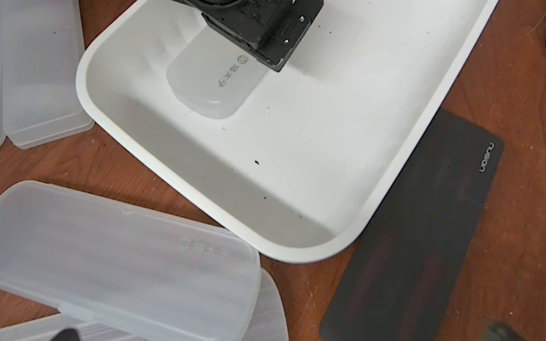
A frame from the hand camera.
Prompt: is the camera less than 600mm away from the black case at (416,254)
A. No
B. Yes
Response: B

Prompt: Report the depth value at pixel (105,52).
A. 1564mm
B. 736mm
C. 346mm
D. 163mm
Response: C

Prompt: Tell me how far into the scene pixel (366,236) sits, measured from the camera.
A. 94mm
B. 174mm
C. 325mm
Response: C

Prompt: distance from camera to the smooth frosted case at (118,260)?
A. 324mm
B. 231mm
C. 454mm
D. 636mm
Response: A

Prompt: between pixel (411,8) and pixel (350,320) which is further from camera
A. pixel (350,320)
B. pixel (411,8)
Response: B

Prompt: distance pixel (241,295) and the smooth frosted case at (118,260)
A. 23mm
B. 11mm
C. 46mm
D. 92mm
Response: D

